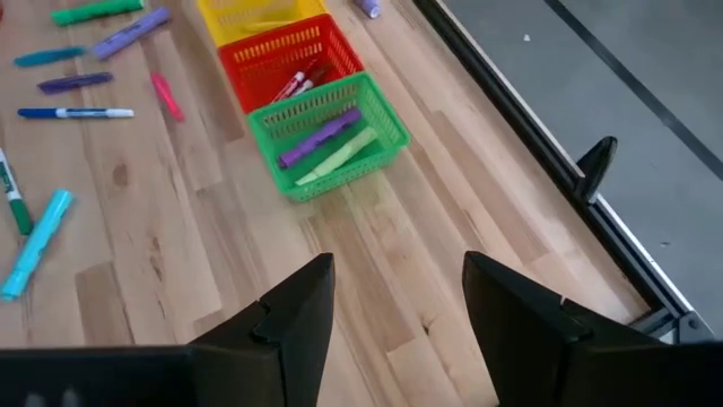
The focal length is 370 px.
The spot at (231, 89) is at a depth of 49.3 centimeters.
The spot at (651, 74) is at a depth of 170.5 centimeters.
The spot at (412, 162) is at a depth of 45.5 centimeters.
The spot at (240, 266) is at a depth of 39.4 centimeters.
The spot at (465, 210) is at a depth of 42.9 centimeters.
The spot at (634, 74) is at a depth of 170.2 centimeters.
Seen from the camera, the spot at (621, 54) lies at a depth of 175.3 centimeters.
